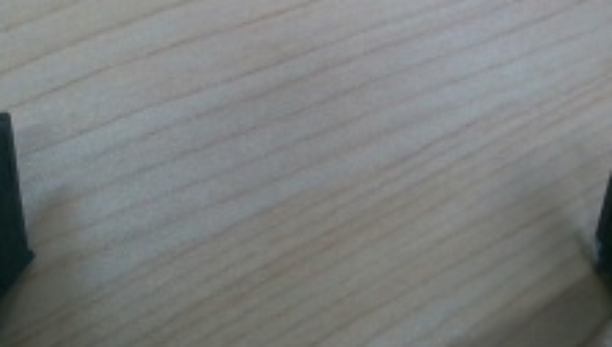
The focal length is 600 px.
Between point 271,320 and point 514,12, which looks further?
point 514,12

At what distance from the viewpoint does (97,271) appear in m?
0.10

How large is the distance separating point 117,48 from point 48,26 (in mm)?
15

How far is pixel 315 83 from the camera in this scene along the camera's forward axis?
0.11 metres

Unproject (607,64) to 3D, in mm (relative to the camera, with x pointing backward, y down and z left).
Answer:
(-116, -21, -57)

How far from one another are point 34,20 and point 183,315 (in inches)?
2.48

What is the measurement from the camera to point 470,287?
99 millimetres

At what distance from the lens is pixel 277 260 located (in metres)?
0.10

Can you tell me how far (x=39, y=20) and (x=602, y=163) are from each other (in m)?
0.11

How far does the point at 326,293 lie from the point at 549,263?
3.7cm

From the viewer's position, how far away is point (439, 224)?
102 mm

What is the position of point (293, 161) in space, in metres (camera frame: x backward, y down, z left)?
(-0.104, -0.002, 0.002)

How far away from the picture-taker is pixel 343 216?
0.333 feet

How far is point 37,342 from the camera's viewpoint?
3.56 inches

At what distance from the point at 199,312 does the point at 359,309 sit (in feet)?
0.08

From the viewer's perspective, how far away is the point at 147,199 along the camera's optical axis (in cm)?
9.9

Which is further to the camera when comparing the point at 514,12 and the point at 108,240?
the point at 514,12

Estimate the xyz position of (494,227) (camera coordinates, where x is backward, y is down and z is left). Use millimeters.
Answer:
(-103, 9, -31)

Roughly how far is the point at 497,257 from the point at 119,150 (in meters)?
0.07

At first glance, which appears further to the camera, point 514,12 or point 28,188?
point 514,12

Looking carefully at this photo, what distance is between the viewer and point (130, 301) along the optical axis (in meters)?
0.09
